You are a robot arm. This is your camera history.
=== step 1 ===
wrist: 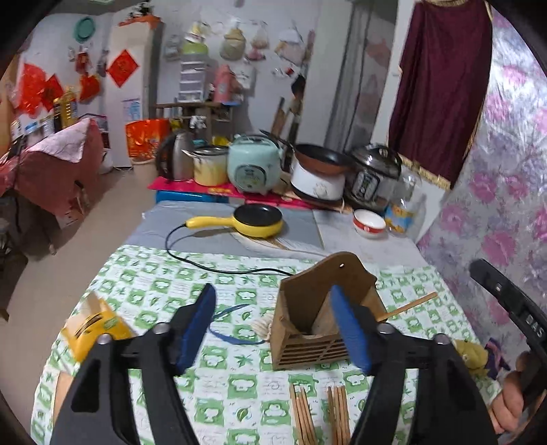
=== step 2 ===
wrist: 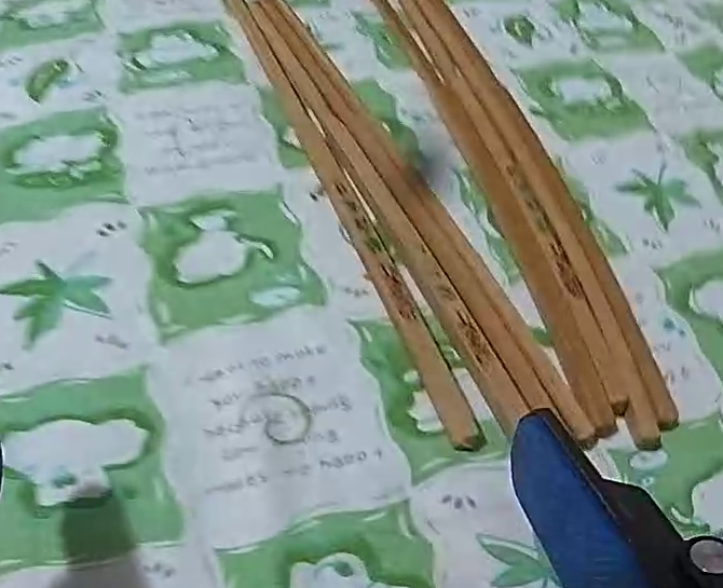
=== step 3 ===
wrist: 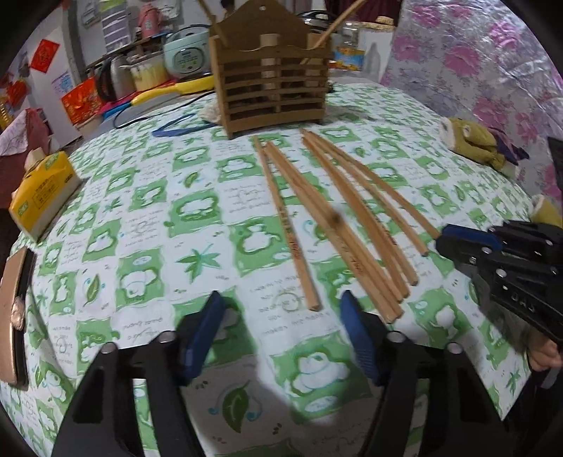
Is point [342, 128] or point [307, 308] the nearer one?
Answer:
point [307, 308]
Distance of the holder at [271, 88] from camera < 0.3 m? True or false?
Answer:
true
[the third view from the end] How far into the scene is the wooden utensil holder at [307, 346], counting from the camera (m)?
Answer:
0.244 m
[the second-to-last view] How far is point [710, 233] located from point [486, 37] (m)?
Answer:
0.117 m
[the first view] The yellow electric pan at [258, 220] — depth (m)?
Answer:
0.602 m
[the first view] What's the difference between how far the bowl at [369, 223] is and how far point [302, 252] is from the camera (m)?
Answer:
0.091 m
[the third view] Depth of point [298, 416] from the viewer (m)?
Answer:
0.081 m
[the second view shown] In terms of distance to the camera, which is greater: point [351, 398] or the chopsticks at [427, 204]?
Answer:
the chopsticks at [427, 204]
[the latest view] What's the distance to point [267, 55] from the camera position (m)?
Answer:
0.178 m
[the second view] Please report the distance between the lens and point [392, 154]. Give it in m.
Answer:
0.198 m
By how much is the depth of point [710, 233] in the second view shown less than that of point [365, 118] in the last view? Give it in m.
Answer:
0.098 m
